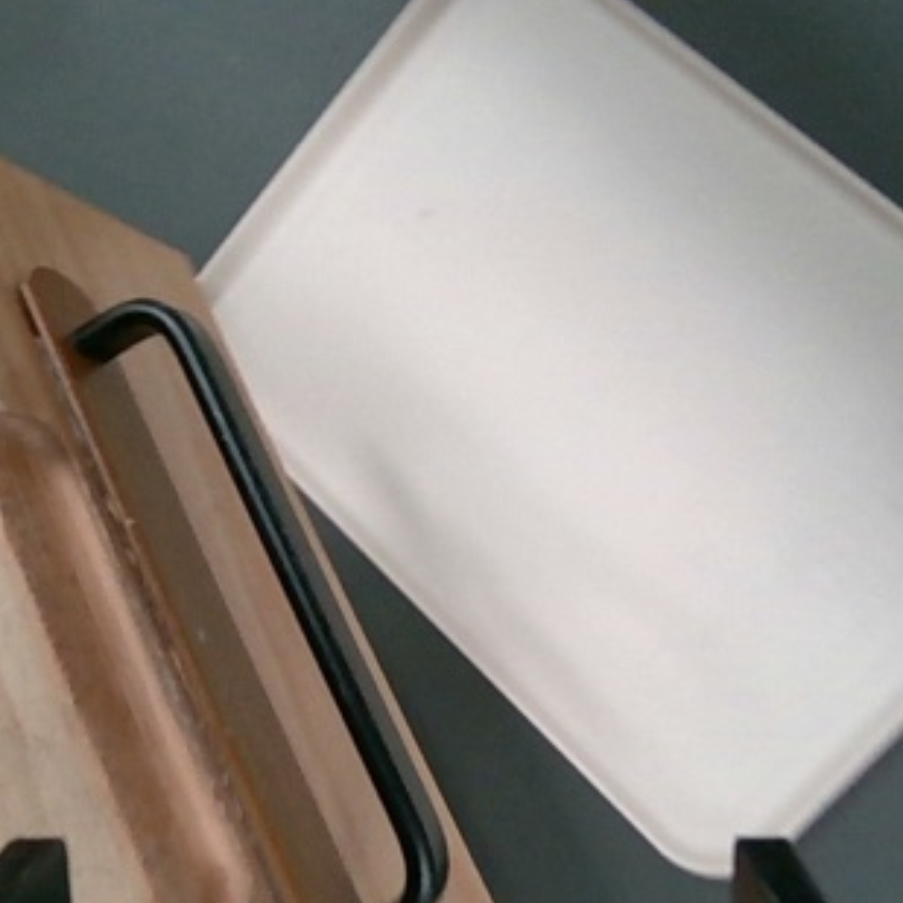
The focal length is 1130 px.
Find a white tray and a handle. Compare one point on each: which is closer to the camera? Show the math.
White tray: at (717, 457), depth ≈ 49.5 cm
Handle: at (100, 340), depth ≈ 26.7 cm
Compare the depths: 26.7 < 49.5
Closer to the camera: handle
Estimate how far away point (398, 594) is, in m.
0.540
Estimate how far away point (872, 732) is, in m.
0.471
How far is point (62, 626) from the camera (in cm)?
21.9
